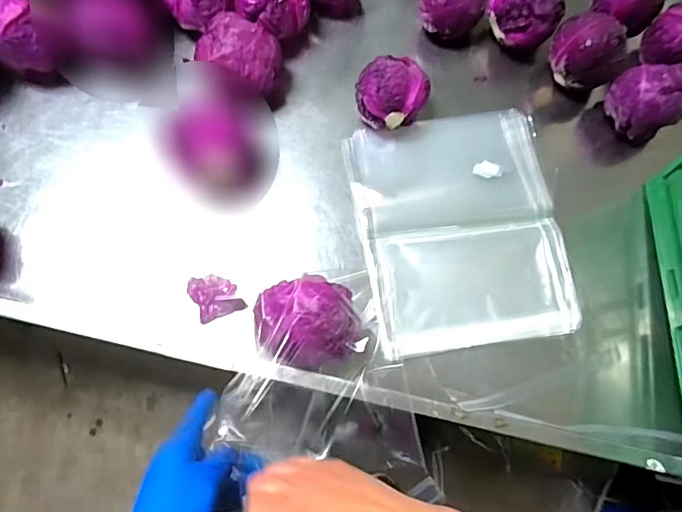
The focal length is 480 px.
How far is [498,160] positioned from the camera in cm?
70.6

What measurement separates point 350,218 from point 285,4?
0.317 metres

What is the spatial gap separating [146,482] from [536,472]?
4.006 feet

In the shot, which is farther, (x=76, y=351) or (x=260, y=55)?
(x=76, y=351)

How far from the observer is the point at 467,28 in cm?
73.1

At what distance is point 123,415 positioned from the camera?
1297mm

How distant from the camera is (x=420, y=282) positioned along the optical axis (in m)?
0.663

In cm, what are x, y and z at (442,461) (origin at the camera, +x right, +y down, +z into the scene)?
(27.6, 56.1, 130.5)

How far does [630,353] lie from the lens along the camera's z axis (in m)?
0.702

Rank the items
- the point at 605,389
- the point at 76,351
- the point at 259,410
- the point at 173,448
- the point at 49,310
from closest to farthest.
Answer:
1. the point at 173,448
2. the point at 259,410
3. the point at 49,310
4. the point at 605,389
5. the point at 76,351

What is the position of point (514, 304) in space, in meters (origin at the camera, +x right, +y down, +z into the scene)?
(0.235, 0.066, 0.649)

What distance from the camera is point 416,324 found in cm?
64.2

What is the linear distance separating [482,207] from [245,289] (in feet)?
1.151

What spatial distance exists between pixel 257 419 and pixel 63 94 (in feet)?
1.853

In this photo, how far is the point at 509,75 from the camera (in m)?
0.772

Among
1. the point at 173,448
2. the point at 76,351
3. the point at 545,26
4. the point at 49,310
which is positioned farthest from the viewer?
the point at 76,351

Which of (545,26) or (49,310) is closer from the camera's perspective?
(49,310)

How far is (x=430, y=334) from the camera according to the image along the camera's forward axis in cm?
63.6

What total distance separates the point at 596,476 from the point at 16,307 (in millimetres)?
1411

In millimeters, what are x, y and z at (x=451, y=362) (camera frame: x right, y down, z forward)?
(144, 139, 627)

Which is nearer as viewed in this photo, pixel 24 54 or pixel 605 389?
pixel 24 54

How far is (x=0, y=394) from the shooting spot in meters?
1.298

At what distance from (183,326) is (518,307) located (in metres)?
0.448
